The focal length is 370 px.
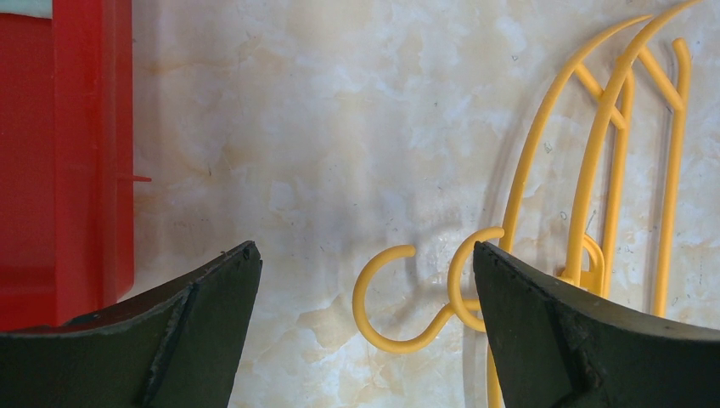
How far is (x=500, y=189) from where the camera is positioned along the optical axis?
23.6 centimetres

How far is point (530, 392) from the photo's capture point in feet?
0.320

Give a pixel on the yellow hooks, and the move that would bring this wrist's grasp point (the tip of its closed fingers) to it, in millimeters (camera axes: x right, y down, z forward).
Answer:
[360, 307], offset (-3, 37, 52)

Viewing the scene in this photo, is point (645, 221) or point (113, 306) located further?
point (645, 221)

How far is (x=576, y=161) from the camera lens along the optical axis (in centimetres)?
24.7

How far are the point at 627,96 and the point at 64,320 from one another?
32.7cm

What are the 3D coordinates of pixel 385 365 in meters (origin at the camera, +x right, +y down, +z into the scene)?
(0.011, 0.098, 0.222)

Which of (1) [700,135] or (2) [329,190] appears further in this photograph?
(1) [700,135]

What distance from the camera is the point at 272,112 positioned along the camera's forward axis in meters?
0.205

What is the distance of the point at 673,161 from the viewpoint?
10.30 inches

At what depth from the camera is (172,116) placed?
0.194 metres

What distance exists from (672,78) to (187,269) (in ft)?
1.146

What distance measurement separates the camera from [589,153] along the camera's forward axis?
0.236m

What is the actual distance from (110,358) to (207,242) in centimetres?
14.2

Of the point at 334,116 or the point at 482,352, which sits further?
the point at 482,352

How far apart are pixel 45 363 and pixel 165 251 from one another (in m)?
0.156

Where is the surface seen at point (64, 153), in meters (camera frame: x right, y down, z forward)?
(-0.097, -0.016, 0.116)

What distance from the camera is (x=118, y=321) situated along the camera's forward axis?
0.234ft
